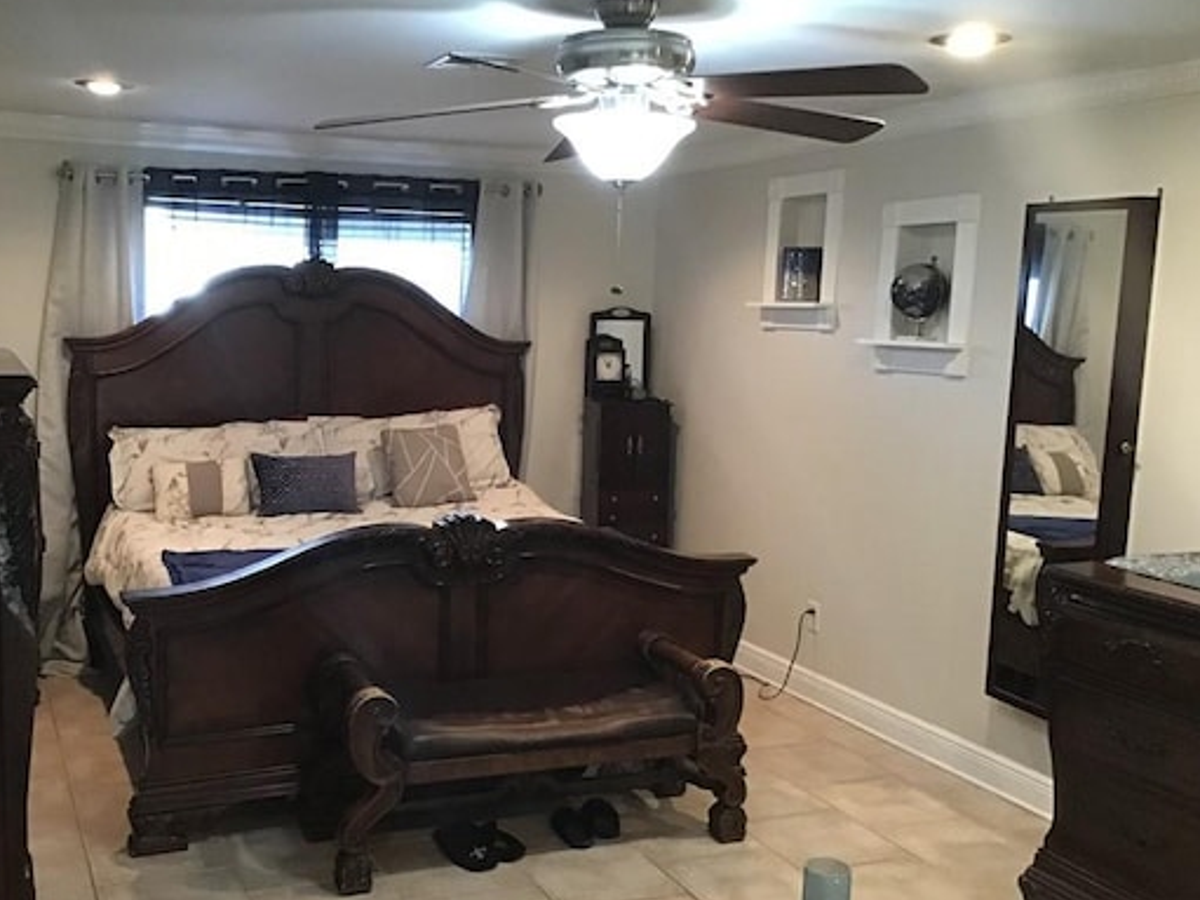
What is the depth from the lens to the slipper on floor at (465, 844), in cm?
372.9
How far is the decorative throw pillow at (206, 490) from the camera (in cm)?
503.5
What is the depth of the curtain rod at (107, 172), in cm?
525.0
